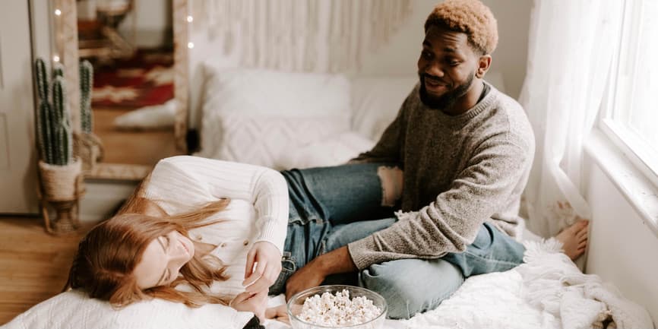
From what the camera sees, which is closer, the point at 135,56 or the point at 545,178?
the point at 545,178

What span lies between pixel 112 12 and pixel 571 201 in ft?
6.75

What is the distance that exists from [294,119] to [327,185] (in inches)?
30.0

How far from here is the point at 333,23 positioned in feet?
9.92

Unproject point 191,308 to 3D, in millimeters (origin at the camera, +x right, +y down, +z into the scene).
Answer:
(-305, 319, 1544)

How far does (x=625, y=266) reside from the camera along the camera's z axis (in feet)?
5.84

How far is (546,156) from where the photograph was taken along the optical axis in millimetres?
2299

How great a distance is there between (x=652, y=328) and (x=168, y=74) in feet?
7.34

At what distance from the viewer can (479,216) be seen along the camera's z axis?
1801 mm

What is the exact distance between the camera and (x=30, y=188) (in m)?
3.19

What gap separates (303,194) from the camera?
2.05 meters

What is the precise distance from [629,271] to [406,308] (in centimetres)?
57

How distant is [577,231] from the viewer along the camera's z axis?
210 cm

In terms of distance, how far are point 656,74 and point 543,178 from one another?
60cm

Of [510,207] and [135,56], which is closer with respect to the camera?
[510,207]

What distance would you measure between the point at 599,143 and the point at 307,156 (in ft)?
3.29

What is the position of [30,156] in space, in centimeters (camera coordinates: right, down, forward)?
(-135, -3, 314)

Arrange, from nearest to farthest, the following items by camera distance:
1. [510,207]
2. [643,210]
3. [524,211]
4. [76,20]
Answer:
[643,210]
[510,207]
[524,211]
[76,20]

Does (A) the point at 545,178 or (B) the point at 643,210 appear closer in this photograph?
(B) the point at 643,210

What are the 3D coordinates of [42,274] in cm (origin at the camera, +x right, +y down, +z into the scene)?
(-110, 42, 267)

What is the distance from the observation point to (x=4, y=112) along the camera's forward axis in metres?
3.07

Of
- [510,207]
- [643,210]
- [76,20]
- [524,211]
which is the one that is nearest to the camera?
[643,210]

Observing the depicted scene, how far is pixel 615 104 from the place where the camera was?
6.96 ft
